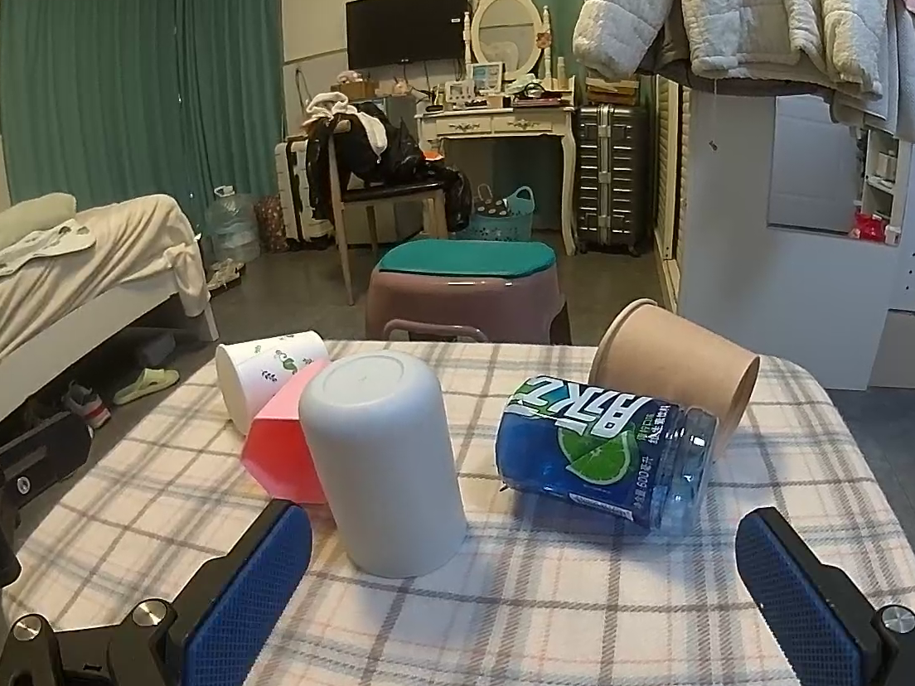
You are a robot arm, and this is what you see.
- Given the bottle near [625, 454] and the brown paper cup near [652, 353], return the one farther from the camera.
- The brown paper cup is the farther one.
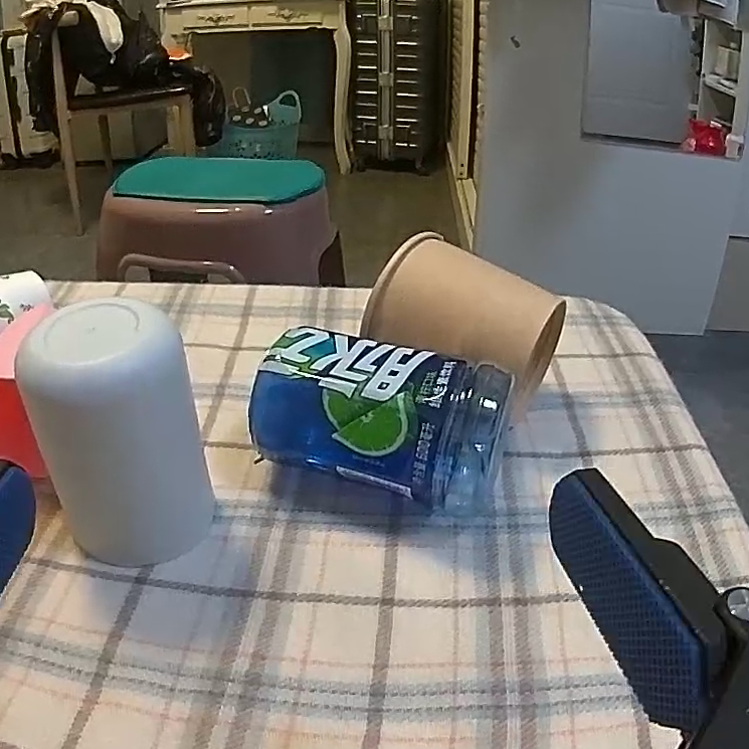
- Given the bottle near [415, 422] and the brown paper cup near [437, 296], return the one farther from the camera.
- The brown paper cup is the farther one.
